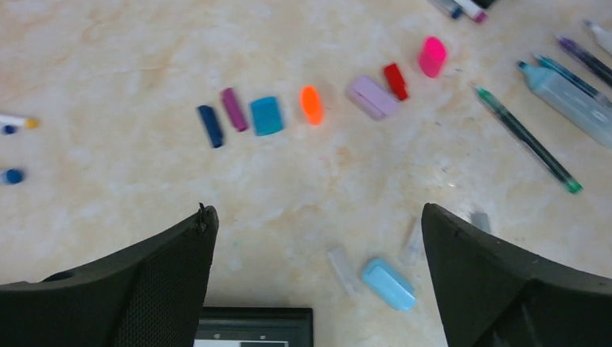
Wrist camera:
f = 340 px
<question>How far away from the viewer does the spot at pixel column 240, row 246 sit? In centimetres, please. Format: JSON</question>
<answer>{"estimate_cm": 31.0}</answer>
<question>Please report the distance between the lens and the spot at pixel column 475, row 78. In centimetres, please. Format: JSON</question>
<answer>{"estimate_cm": 30.0}</answer>
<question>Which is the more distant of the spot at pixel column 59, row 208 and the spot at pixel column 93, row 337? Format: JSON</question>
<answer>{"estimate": "spot at pixel column 59, row 208"}</answer>
